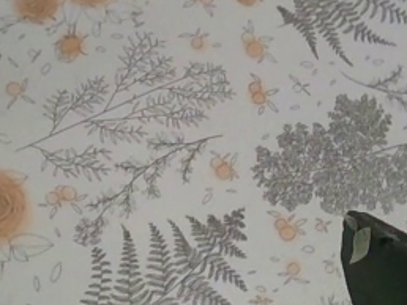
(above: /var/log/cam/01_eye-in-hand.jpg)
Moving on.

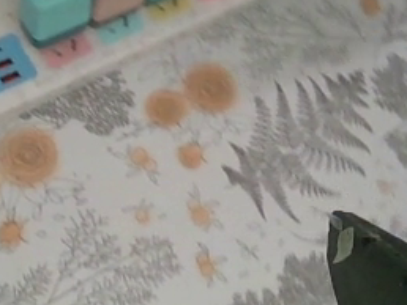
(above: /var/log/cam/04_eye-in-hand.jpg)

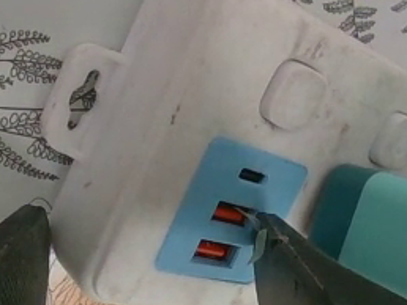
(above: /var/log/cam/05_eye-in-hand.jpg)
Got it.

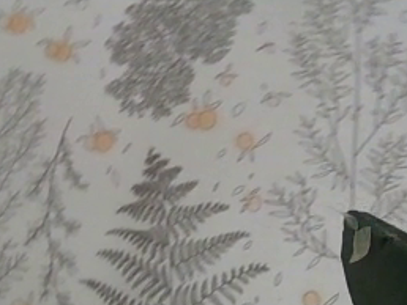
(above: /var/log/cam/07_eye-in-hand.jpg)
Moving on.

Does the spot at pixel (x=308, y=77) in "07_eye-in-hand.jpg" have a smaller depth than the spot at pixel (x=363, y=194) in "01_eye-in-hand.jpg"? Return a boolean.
true
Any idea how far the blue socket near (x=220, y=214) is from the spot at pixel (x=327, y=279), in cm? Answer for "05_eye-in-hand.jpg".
4.7
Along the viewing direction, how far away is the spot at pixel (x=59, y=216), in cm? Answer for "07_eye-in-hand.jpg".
34.7
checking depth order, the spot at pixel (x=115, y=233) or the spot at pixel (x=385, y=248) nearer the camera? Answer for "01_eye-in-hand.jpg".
spot at pixel (x=385, y=248)
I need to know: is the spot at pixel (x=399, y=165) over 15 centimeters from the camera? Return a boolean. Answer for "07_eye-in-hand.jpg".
true
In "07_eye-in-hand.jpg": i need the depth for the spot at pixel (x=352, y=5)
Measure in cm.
34.1
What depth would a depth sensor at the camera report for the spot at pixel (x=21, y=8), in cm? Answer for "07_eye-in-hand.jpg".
37.3
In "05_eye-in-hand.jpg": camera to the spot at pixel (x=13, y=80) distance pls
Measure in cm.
13.6
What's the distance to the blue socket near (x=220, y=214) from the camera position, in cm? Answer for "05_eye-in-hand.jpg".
14.5
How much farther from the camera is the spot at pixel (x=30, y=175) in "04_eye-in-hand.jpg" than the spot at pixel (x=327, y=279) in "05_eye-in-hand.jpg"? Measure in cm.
30.6
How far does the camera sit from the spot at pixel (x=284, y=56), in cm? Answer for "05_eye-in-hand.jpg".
13.6
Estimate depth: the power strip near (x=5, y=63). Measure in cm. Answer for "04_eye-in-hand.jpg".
38.8
